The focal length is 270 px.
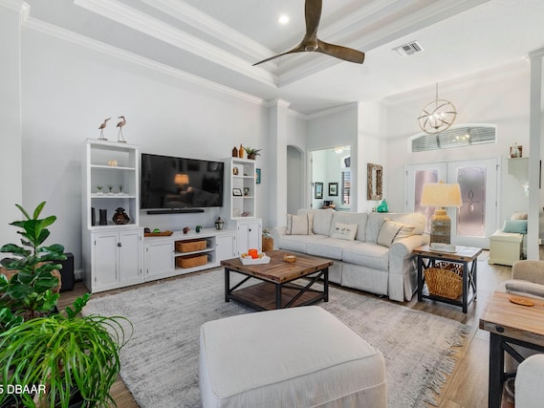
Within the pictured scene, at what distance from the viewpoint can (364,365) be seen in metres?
1.27

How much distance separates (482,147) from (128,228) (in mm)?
6913

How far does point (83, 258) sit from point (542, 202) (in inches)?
316

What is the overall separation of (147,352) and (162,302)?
3.30 ft

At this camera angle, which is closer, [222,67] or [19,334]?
[19,334]

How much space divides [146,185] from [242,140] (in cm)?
227

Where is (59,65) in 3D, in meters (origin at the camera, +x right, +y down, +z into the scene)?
(-2.72, -1.78, 3.54)

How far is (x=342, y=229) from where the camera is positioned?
408 cm

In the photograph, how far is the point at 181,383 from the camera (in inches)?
69.6

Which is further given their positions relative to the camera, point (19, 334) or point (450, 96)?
point (450, 96)

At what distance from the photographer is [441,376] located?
71.3 inches

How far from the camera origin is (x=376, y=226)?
3.82 metres

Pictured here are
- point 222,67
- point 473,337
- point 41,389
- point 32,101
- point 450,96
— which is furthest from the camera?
point 450,96

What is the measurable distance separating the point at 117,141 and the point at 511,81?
7154mm

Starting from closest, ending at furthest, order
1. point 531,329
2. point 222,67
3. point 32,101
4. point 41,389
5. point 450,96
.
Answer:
point 41,389, point 531,329, point 32,101, point 222,67, point 450,96

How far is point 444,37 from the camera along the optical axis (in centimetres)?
350

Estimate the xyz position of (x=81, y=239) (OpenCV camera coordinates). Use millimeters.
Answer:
(-2570, 478, 3728)

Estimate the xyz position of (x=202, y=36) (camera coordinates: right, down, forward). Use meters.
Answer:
(-1.00, -2.39, 3.93)

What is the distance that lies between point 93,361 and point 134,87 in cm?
428

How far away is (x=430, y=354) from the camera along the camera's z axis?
6.75 feet

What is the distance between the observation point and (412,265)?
319 centimetres

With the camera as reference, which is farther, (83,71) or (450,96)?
(450,96)

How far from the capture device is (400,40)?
356 cm
